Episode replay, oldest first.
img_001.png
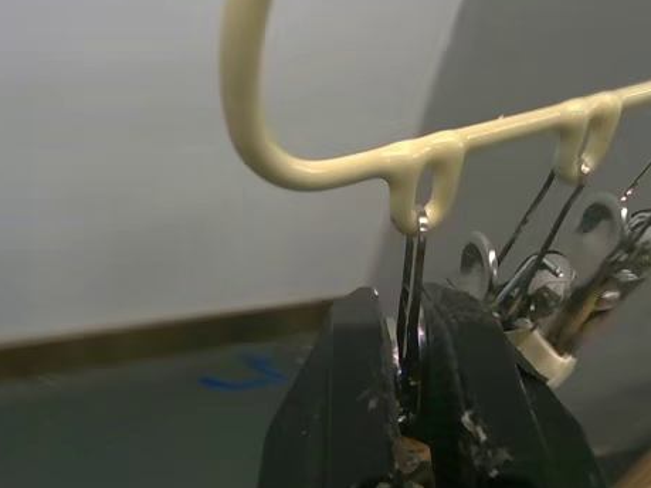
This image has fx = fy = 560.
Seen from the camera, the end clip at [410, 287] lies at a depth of 9 cm.
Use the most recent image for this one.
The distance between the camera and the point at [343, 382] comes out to 7 cm.
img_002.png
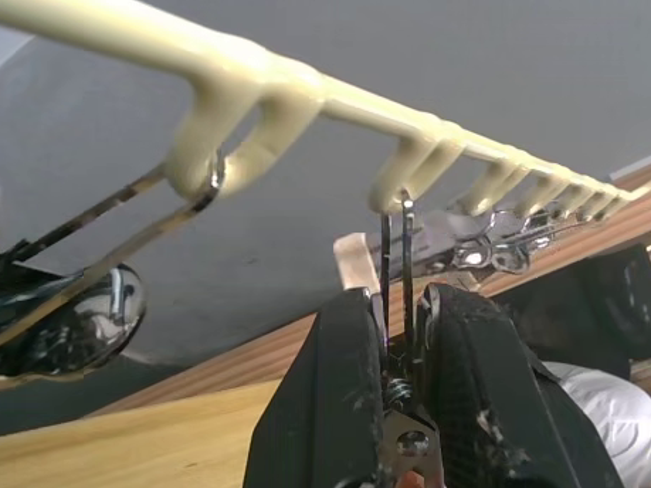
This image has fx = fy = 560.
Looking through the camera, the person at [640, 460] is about 84 cm away.
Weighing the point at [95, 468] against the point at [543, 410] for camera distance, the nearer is the point at [543, 410].
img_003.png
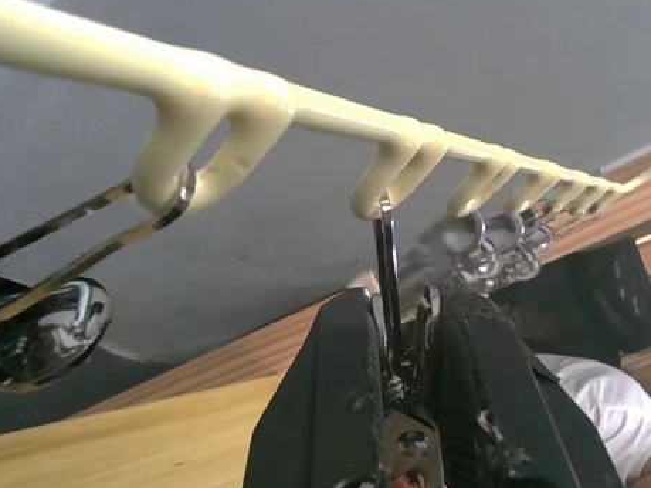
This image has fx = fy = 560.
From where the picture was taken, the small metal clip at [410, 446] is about 9 cm away.
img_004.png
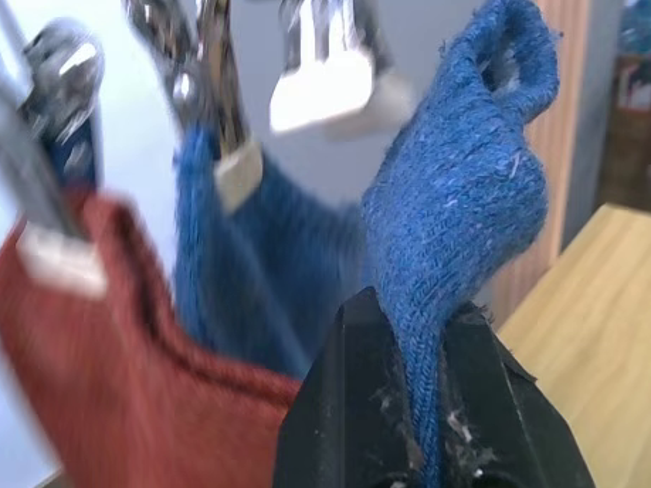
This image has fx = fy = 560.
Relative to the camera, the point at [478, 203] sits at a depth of 8 cm.
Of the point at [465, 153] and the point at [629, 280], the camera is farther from the point at [629, 280].
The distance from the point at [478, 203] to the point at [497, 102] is 2 cm.
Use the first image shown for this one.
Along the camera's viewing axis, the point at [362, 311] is 9 cm out.
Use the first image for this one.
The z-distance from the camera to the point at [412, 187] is 9 cm.
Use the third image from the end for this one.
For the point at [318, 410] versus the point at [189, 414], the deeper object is the point at [189, 414].
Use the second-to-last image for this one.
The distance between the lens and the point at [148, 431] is 35 cm.
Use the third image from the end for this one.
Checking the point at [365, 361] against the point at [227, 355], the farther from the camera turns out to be the point at [227, 355].
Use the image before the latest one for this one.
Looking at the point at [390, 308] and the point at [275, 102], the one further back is the point at [390, 308].
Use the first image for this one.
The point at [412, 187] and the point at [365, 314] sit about 2 cm from each other.
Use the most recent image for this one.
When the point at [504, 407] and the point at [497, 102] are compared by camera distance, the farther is the point at [497, 102].
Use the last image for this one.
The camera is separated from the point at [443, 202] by 8 cm.
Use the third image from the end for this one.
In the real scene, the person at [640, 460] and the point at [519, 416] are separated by 97 cm, point to point.
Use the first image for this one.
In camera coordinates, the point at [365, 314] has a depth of 8 cm.
